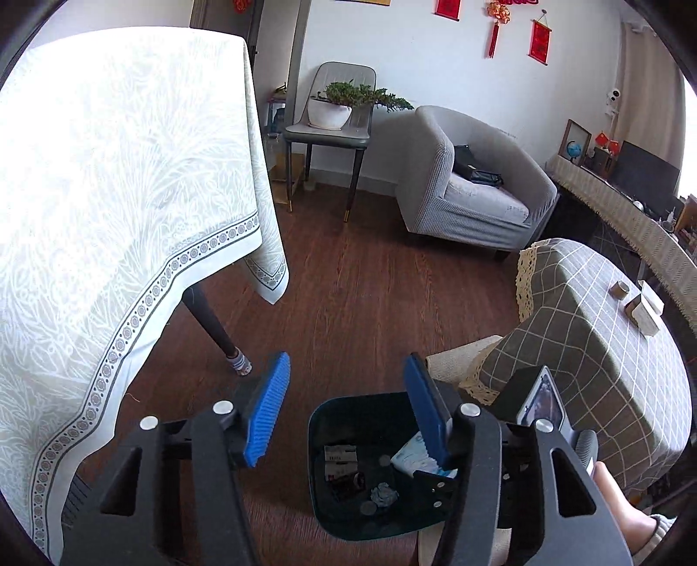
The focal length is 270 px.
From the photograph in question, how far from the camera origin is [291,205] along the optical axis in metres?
1.316

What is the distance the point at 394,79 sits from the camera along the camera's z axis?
1171 millimetres

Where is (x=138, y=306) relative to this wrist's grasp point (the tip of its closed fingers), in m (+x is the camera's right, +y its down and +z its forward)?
(-0.187, -0.019, 0.057)

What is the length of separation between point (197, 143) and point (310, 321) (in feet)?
2.208

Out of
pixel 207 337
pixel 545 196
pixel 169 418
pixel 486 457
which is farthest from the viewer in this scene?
pixel 545 196

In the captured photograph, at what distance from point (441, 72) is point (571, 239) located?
136.9 centimetres

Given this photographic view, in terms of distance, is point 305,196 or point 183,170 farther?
point 305,196

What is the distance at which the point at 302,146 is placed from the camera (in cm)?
152.1

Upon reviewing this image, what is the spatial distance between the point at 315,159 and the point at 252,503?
1.723 meters

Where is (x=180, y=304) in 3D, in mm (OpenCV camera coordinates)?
(-565, 56, 784)

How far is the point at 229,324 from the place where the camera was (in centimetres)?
76.8

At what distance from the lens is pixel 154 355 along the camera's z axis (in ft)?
2.062

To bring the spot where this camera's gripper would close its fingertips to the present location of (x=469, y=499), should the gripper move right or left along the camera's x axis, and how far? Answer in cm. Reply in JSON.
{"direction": "right", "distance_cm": 2.9}

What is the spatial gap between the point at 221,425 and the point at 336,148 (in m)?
1.700

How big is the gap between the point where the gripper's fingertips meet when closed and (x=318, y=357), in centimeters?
63.6

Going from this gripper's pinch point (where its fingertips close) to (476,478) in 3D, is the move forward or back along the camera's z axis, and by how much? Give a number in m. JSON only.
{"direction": "back", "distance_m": 0.081}

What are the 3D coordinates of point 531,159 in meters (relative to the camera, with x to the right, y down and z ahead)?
(0.954, -0.666, 1.022)

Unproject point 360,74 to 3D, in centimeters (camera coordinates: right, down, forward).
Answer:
(7.7, -118.2, 113.3)

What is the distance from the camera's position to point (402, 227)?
137.3 centimetres

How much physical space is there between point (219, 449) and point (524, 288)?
1.495ft

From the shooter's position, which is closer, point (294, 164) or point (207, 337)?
point (207, 337)

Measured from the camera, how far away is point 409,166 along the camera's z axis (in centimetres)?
112.3

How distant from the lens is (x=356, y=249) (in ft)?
3.797

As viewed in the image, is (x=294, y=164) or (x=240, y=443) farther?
(x=294, y=164)

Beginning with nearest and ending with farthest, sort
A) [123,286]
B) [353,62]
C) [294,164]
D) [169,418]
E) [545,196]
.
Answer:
[123,286] → [169,418] → [545,196] → [353,62] → [294,164]

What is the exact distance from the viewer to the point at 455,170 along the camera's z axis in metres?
1.152

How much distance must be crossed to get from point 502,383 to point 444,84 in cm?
158.5
